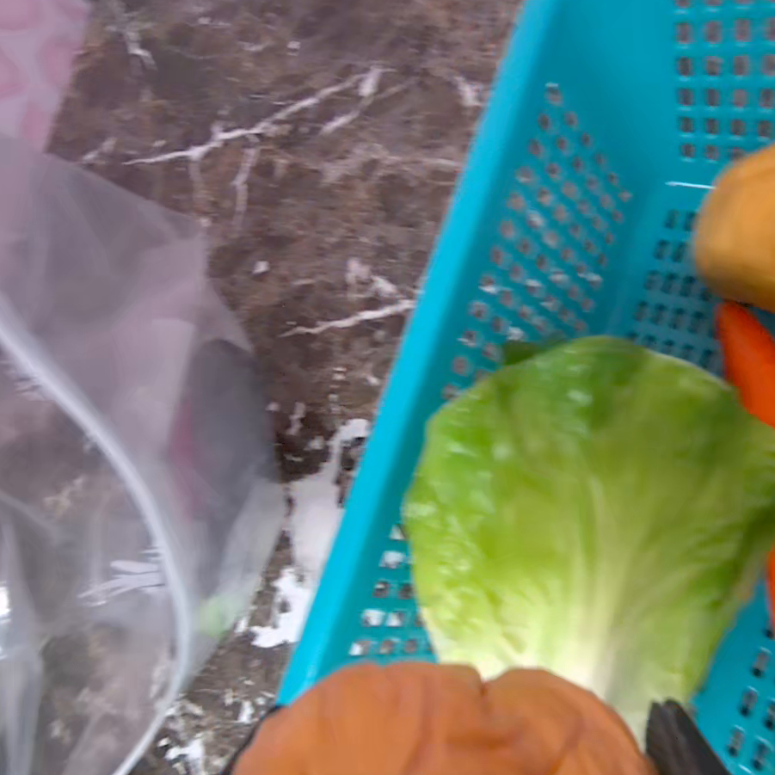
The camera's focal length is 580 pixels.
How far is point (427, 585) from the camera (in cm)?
19.0
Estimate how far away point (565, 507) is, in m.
0.175
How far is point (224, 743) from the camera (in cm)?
34.3
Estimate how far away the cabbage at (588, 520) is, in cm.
18.4
